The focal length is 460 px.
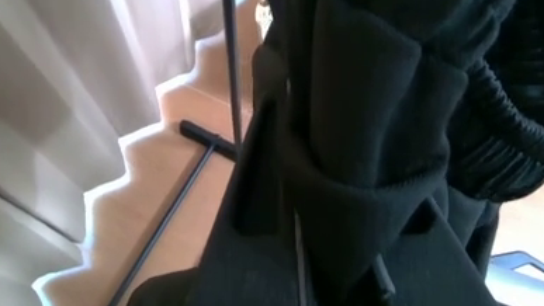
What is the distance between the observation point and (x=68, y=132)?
99.7 cm

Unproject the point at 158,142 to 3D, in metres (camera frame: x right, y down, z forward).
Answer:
(-0.339, -0.033, 1.383)

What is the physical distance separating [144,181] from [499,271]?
930 mm

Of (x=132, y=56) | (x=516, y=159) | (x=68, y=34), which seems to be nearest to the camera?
(x=516, y=159)

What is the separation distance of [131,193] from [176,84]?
373mm

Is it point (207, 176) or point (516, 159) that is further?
point (207, 176)

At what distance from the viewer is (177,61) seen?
1.386m

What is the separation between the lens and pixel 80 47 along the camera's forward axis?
3.130 feet

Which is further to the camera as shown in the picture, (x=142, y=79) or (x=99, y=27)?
(x=142, y=79)

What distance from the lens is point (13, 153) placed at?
88.2 cm

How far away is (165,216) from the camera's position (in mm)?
1289

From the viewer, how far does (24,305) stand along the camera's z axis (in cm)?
113.1

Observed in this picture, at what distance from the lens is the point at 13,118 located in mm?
865

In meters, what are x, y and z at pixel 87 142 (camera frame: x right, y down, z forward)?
(-0.424, -0.025, 1.068)

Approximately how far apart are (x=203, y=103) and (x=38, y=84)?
0.646 meters

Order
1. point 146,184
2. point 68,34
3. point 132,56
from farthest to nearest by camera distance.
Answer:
point 146,184
point 132,56
point 68,34

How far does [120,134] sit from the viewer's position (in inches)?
51.95

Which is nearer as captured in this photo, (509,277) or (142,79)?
(509,277)

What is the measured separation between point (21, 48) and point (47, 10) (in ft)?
0.393

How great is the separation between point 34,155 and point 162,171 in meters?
0.420

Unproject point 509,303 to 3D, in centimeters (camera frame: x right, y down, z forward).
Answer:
(48.4, 30.7, 94.8)

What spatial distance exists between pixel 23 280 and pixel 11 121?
0.466m

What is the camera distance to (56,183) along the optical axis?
1082 millimetres
